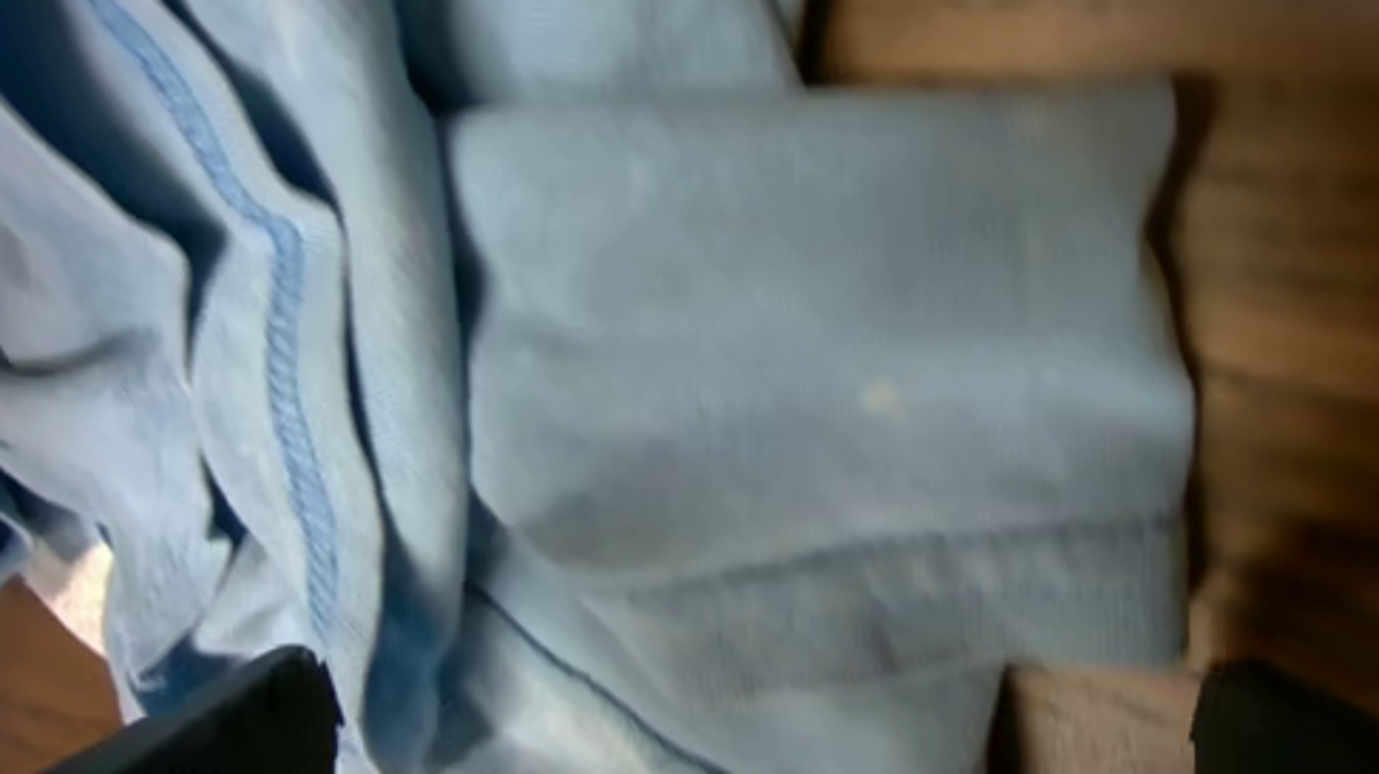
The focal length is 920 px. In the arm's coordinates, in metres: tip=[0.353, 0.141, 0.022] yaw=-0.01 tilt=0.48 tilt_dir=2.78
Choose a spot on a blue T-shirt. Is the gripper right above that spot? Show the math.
Blue T-shirt: pixel (719, 367)
Where the gripper would land: (800, 652)
Offset right in the image ~ -0.010 m
Offset up in the image ~ 0.032 m
Image right, in the arm's axes = (cos(yaw), sin(yaw)) = (cos(-0.01), sin(-0.01)) = (1.000, -0.010)
Image up, in the arm's axes = (-sin(yaw), cos(yaw)) = (0.010, 1.000)
Move = offset right * image right + offset up * image up = -0.010 * (1.000, -0.010) + 0.032 * (0.010, 1.000) = (-0.010, 0.032) m
Target = tip + move = (0.353, 0.141) + (-0.010, 0.032) = (0.343, 0.173) m
Distance to move = sqrt((-0.010)**2 + 0.032**2) = 0.034 m
Lined up (within 0.02 m)? 0.034 >= 0.02, so no
